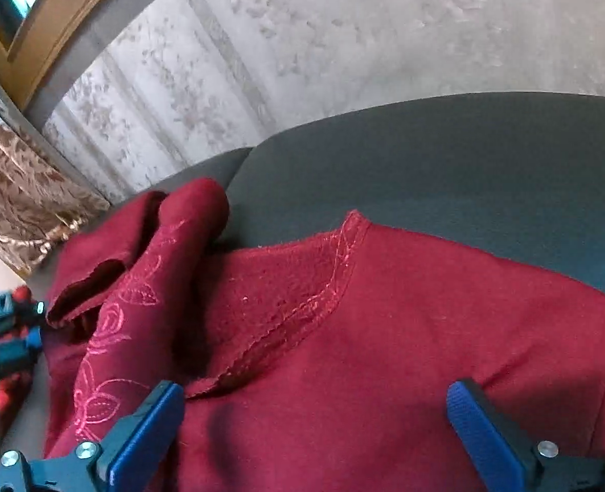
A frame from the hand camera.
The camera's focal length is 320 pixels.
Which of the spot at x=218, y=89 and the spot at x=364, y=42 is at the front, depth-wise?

the spot at x=364, y=42

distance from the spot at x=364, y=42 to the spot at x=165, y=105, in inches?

11.6 in

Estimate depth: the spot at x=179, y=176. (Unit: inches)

19.9 in

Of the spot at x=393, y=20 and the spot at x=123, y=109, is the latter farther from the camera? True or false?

true

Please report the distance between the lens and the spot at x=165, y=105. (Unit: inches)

16.1 in

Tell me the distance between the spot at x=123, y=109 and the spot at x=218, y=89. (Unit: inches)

7.2 in

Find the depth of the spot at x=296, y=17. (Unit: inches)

11.2 in

